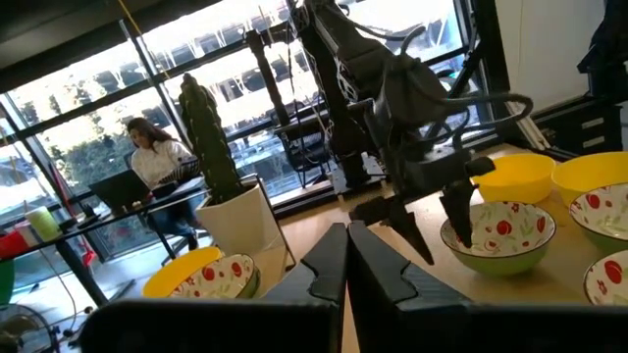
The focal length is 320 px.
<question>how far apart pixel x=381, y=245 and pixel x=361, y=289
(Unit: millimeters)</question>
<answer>About 12 millimeters.</answer>
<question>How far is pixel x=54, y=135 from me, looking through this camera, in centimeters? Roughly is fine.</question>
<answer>About 330 centimeters.</answer>
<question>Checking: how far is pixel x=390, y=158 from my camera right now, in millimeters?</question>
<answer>About 401 millimeters.</answer>
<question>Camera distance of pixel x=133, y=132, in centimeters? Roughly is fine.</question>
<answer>About 249 centimeters.</answer>
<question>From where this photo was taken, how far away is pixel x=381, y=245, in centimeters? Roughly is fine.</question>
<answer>About 8 centimeters.</answer>
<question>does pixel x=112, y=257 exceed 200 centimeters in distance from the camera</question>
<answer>Yes.</answer>
